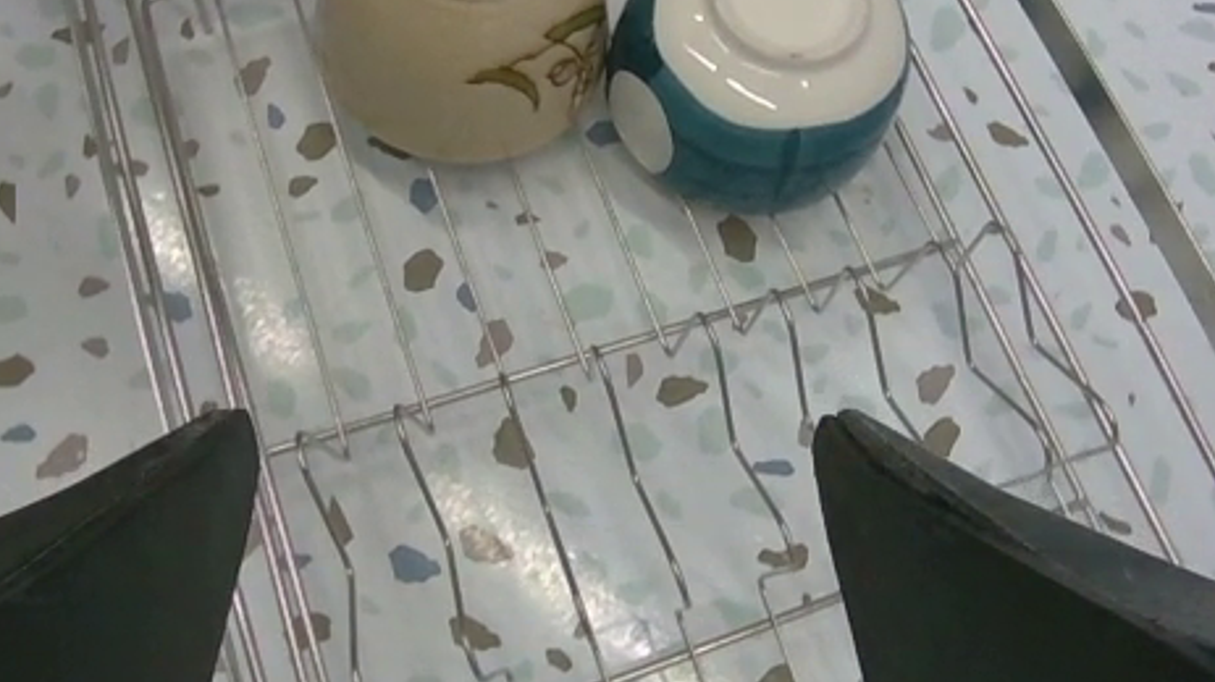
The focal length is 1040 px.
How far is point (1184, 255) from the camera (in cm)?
32.1
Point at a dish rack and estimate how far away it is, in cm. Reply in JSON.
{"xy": [539, 672], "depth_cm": 36.1}
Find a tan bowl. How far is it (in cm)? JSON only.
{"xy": [463, 3], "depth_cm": 34.7}
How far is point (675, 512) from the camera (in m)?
0.385
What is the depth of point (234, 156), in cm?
41.6
